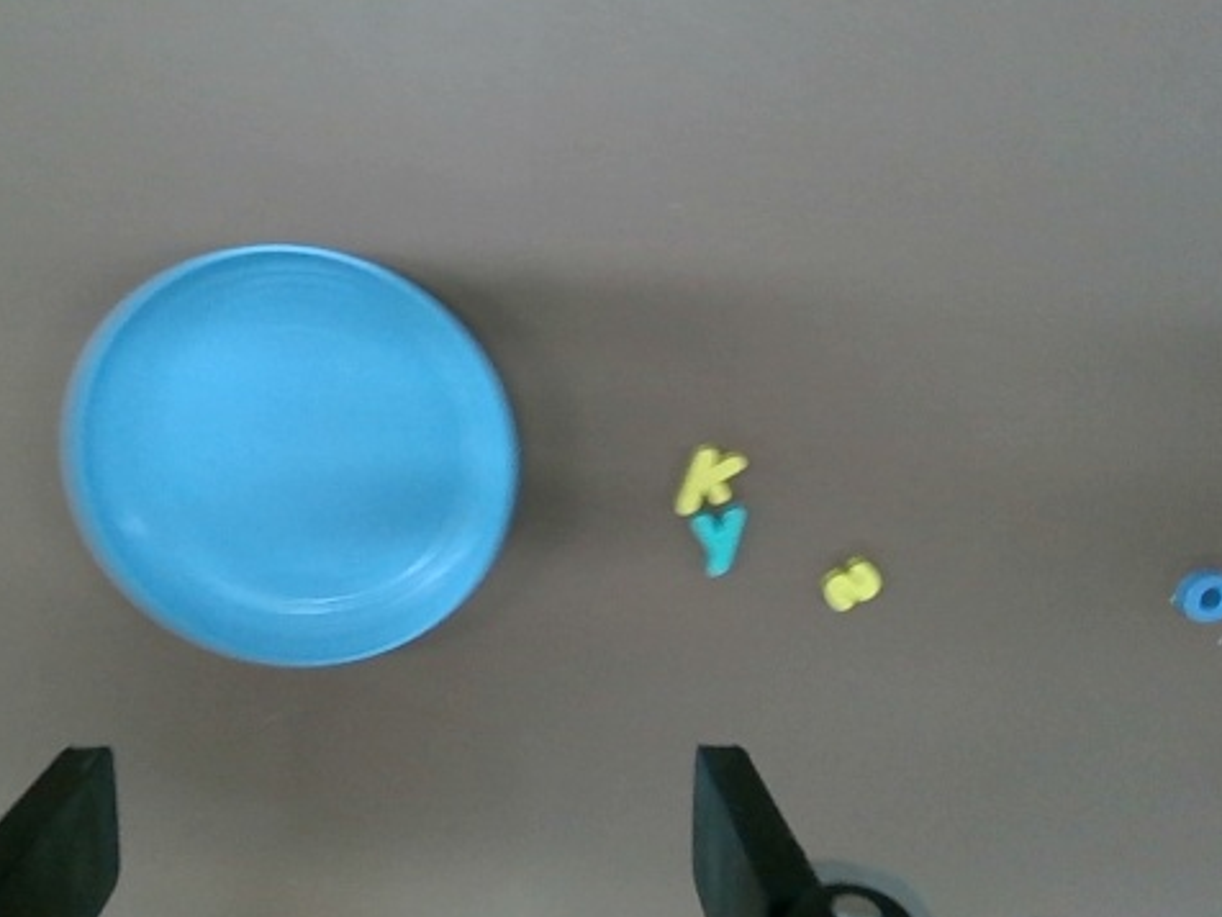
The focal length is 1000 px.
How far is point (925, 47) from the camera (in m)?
0.412
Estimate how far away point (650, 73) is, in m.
0.417
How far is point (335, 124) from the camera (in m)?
0.425
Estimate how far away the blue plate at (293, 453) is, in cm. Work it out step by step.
True size ≈ 19.9 cm
Opposite edges: (65, 455), (514, 455)
Size in pixels = 514 − 65 = 449 px
Depth = focal length × true size / size in pixels = 1000 × 19.9 / 449 = 44.3 cm
